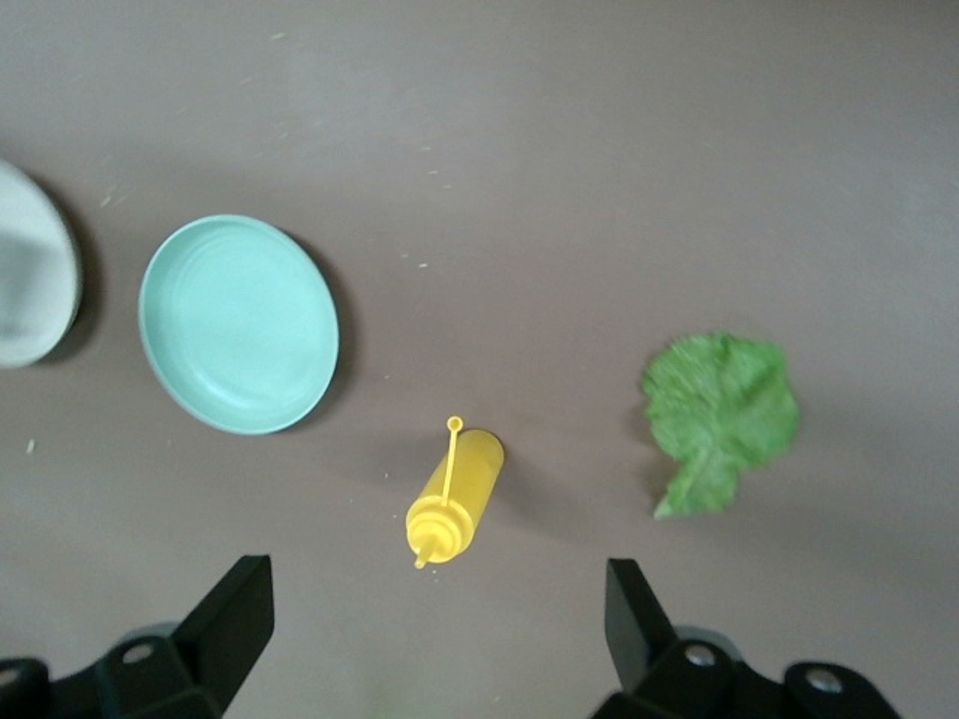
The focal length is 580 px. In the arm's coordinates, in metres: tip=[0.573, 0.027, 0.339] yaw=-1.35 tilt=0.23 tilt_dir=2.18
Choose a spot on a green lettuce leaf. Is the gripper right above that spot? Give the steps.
Green lettuce leaf: at (721, 411)
Where the gripper would land: (553, 351)
Gap right in the image ≈ 0.136 m
Gap up in the image ≈ -0.043 m
Image right, in the arm's axes = (cos(yaw), sin(yaw)) = (cos(-1.35), sin(-1.35)) = (0.219, -0.976)
Image up, in the arm's axes = (-sin(yaw), cos(yaw)) = (0.976, 0.219)
Move = gap right * image right + gap up * image up = 0.136 * (0.219, -0.976) + (-0.043) * (0.976, 0.219) = (-0.012, -0.142) m
Goal = tip + move = (0.573, 0.027) + (-0.012, -0.142) = (0.561, -0.115) m
Distance to move = sqrt((-0.012)^2 + (-0.142)^2) = 0.143 m
Lined up (within 0.02 m)? 0.143 >= 0.02, so no
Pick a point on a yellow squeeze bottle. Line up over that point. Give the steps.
Yellow squeeze bottle: at (444, 516)
Where the gripper would land: (553, 351)
Gap right in the image ≈ -0.058 m
Gap up in the image ≈ -0.085 m
Image right, in the arm's axes = (cos(yaw), sin(yaw)) = (cos(-1.35), sin(-1.35)) = (0.219, -0.976)
Image up, in the arm's axes = (-sin(yaw), cos(yaw)) = (0.976, 0.219)
Move = gap right * image right + gap up * image up = -0.058 * (0.219, -0.976) + (-0.085) * (0.976, 0.219) = (-0.096, 0.038) m
Goal = tip + move = (0.573, 0.027) + (-0.096, 0.038) = (0.477, 0.065) m
Distance to move = sqrt((-0.096)^2 + 0.038^2) = 0.103 m
Lined up to begin with (within 0.02 m)? 0.103 >= 0.02, so no
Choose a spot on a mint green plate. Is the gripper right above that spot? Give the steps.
Mint green plate: at (237, 313)
Where the gripper would land: (553, 351)
Gap right in the image ≈ -0.294 m
Gap up in the image ≈ 0.029 m
Image right, in the arm's axes = (cos(yaw), sin(yaw)) = (cos(-1.35), sin(-1.35)) = (0.219, -0.976)
Image up, in the arm's axes = (-sin(yaw), cos(yaw)) = (0.976, 0.219)
Move = gap right * image right + gap up * image up = -0.294 * (0.219, -0.976) + 0.029 * (0.976, 0.219) = (-0.036, 0.293) m
Goal = tip + move = (0.573, 0.027) + (-0.036, 0.293) = (0.537, 0.320) m
Distance to move = sqrt((-0.036)^2 + 0.293^2) = 0.295 m
Lined up (within 0.02 m)? 0.295 >= 0.02, so no
